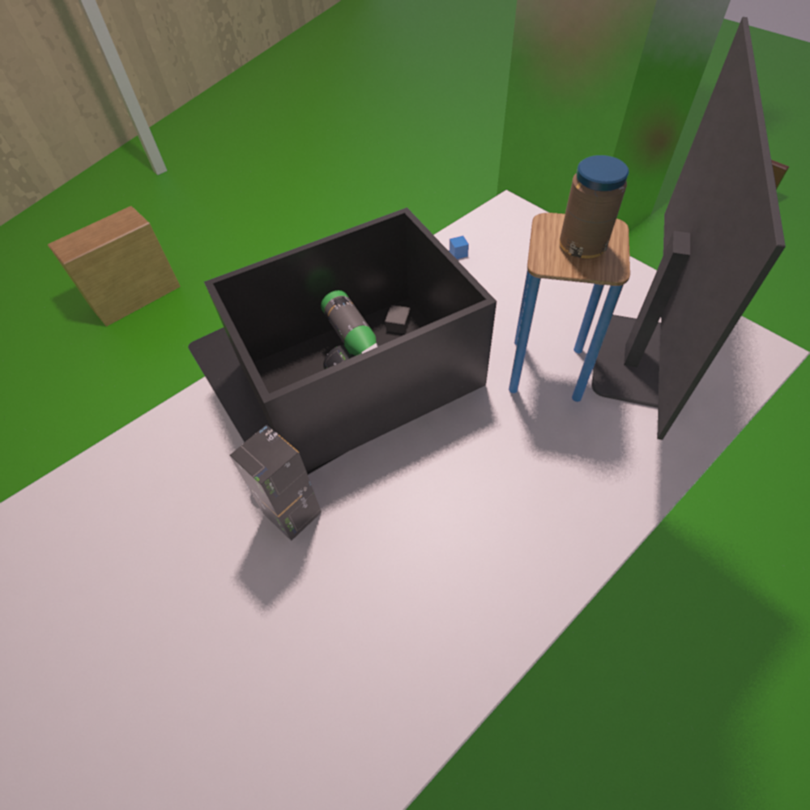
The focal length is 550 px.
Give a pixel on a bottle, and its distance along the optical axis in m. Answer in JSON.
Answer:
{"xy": [347, 322], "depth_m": 1.001}

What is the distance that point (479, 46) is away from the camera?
4024 mm

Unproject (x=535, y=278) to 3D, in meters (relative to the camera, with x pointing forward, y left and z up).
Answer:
(0.817, -0.194, 0.190)

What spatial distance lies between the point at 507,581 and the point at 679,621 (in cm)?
109.6

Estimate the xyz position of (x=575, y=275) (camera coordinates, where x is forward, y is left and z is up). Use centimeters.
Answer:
(79.8, -24.9, 18.9)

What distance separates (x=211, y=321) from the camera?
8.054 feet

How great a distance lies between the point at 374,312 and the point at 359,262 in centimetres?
14.4

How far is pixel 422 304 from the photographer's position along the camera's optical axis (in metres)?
1.151

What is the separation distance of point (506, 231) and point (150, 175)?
105.87 inches

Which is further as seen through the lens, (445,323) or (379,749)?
(445,323)

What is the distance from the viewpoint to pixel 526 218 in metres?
1.364

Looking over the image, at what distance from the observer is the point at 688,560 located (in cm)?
173.4

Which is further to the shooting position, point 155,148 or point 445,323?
point 155,148

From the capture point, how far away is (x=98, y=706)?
75.9cm

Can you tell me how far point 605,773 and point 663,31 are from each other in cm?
228.3

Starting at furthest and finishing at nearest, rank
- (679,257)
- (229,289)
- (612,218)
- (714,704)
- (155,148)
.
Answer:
(155,148) > (714,704) > (229,289) > (679,257) > (612,218)

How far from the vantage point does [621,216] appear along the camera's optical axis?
2.528 meters

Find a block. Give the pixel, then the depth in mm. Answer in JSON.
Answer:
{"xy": [398, 319], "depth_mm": 1129}

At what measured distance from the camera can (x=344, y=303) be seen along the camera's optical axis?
1.029 meters
